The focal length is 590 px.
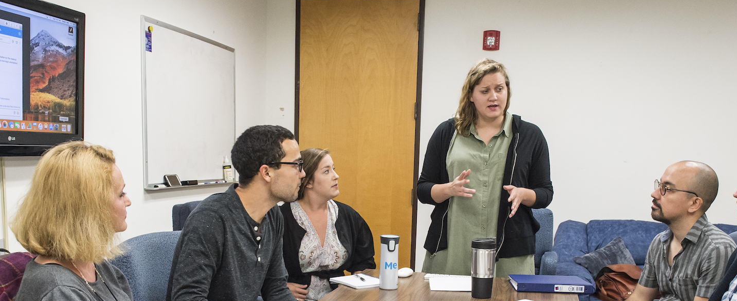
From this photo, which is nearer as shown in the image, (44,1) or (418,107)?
(44,1)

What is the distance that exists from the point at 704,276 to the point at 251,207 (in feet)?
5.03

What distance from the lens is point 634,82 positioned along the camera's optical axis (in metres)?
4.38

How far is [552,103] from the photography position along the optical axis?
14.8ft

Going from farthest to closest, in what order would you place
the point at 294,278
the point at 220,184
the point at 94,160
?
the point at 220,184, the point at 294,278, the point at 94,160

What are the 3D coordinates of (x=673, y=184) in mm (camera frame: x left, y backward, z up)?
(-1087, -2075, -121)

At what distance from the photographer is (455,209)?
2.29 m

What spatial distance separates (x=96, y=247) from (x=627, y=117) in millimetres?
4011

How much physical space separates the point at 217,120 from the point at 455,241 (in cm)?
247

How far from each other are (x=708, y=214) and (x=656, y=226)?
50 cm

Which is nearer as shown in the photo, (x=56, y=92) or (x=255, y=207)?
(x=255, y=207)

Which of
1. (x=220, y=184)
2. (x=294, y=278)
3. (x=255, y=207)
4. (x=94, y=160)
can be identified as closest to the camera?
(x=94, y=160)

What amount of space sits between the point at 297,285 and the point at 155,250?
63 centimetres

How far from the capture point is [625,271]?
3505 millimetres

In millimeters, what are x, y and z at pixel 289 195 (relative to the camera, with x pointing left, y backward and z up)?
(281, -2087, -161)

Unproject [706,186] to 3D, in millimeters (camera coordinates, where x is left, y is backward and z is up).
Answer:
(-1183, -2037, -125)

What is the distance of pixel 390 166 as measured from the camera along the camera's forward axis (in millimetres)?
4763

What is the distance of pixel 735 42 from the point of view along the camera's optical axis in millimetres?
4224

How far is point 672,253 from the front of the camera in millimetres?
2107

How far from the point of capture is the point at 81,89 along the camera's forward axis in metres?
2.90

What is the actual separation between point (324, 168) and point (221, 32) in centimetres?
213

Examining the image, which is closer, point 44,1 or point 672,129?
point 44,1

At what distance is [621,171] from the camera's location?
4.41m
